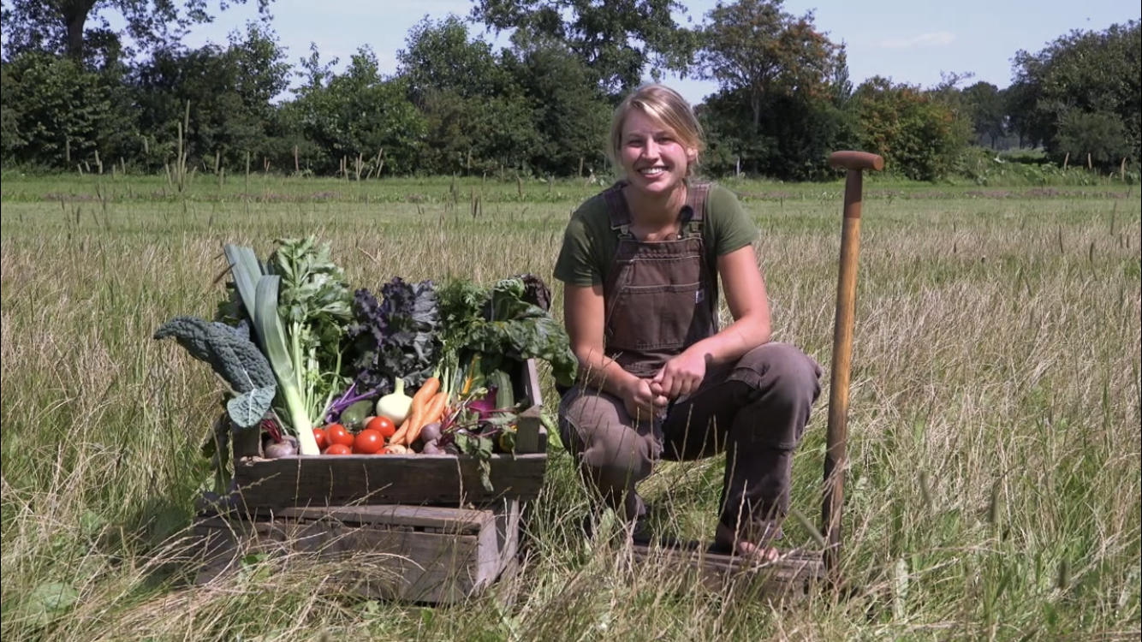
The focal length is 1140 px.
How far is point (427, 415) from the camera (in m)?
2.926
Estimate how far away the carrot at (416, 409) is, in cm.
293.2
